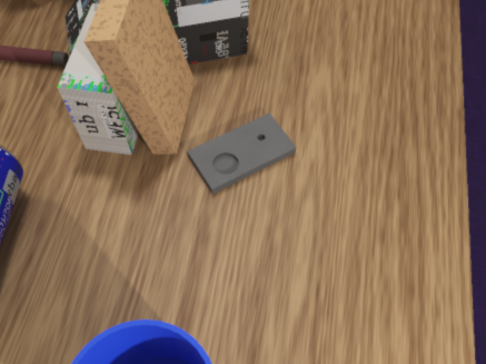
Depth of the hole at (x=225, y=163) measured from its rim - 0.5 cm
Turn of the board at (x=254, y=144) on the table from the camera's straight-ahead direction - 58°
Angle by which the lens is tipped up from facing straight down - 31°
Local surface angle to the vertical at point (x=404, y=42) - 90°
